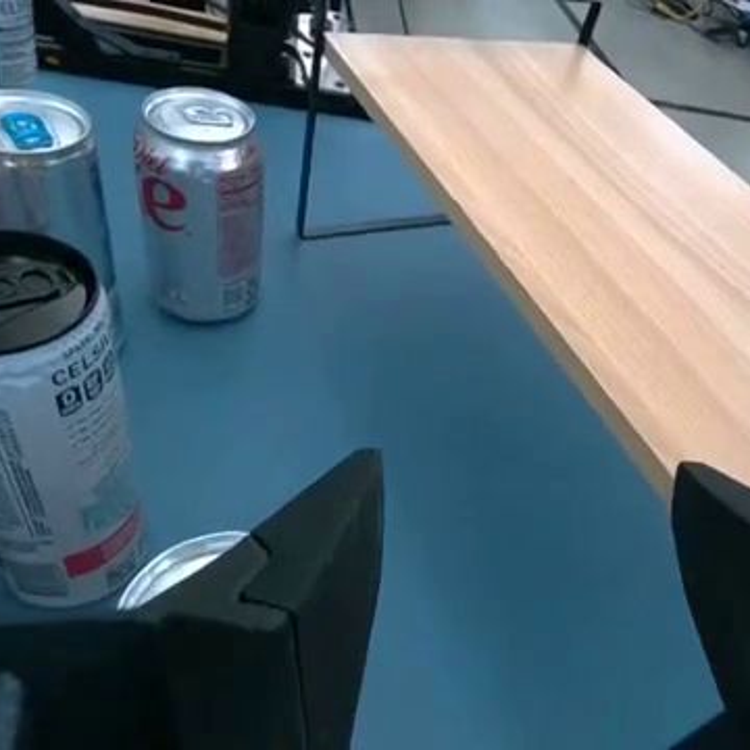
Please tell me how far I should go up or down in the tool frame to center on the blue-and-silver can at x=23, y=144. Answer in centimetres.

up 4.9 centimetres

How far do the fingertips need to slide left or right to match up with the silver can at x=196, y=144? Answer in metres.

left 0.152 metres

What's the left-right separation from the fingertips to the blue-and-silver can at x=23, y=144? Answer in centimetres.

left 20.1 centimetres

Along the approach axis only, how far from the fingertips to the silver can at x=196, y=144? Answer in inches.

10.3 inches

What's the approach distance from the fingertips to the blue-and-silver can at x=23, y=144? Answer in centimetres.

20.0 centimetres

